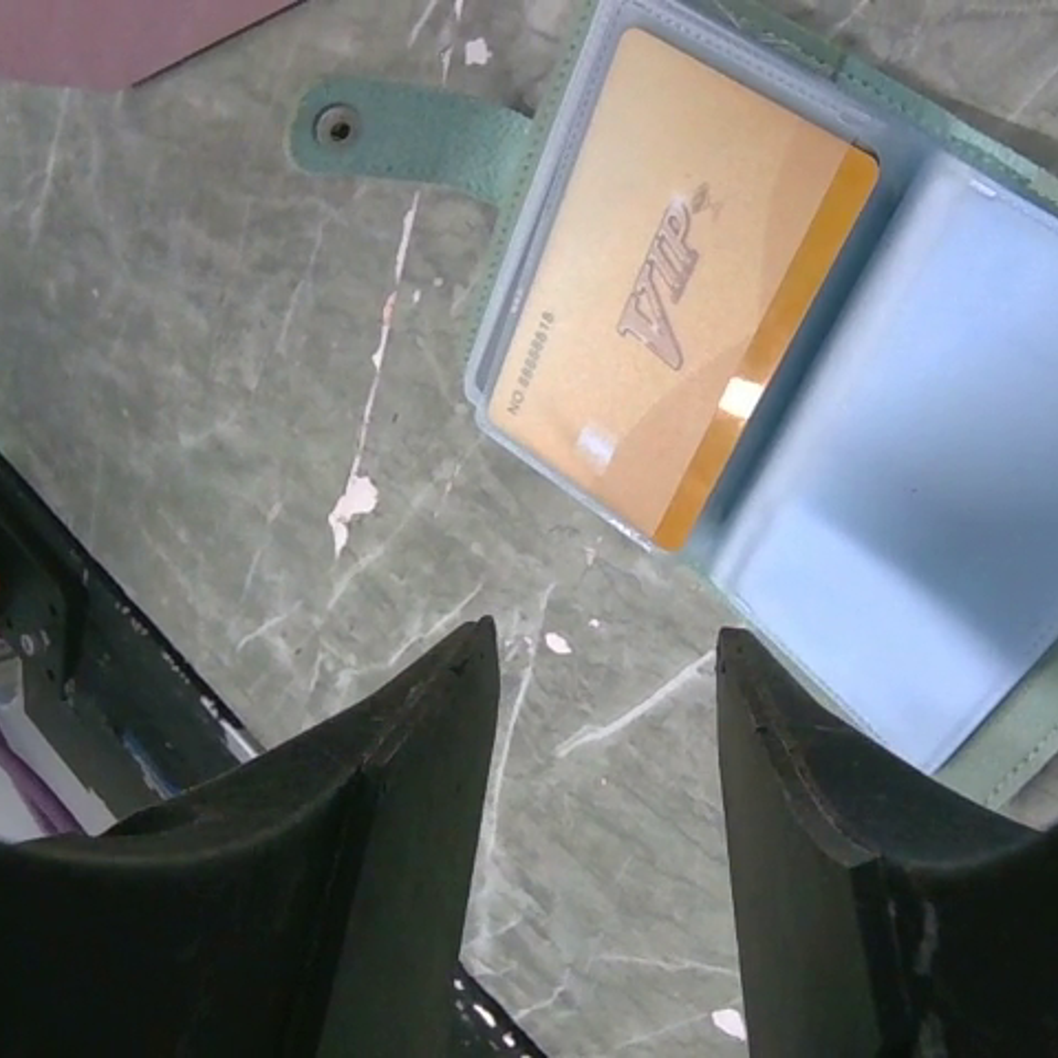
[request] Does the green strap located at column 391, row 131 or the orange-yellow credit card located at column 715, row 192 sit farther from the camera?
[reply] Looks like the green strap.
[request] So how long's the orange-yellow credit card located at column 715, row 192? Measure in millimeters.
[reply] close to 85mm
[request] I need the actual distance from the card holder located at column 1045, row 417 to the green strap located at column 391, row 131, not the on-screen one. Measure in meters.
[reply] roughly 0.153m
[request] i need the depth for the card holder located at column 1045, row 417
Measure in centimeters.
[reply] It's about 15.1cm away.
